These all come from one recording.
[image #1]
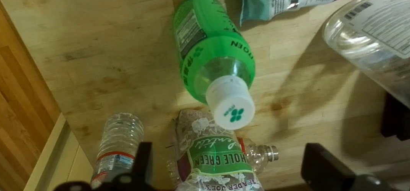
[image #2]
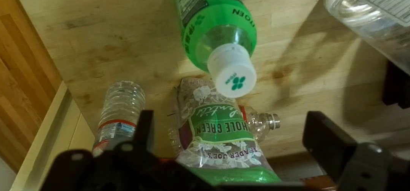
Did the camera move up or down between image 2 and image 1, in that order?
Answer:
Up.
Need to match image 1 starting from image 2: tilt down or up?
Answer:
Up.
